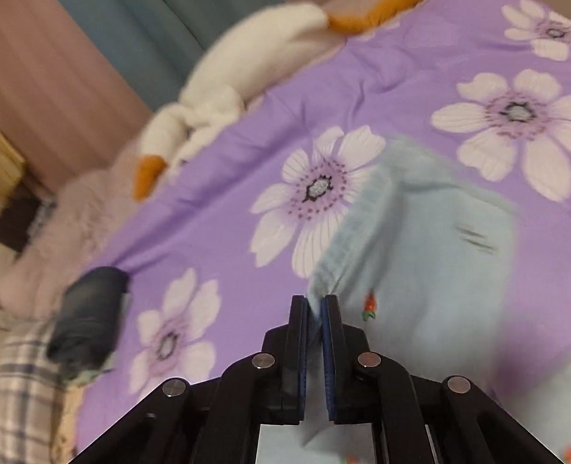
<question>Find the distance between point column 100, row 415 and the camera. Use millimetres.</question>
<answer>It's 389 mm away.</answer>
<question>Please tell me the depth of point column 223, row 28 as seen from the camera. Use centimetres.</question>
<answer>Depth: 100.4 cm.</answer>
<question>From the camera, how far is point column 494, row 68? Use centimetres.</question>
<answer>Looks like 31.2 cm.</answer>
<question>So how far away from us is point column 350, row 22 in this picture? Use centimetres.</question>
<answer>Approximately 54.3 cm.</answer>
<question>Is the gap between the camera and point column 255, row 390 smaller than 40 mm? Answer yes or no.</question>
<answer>No</answer>
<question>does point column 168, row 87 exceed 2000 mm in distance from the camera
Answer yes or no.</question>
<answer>No</answer>
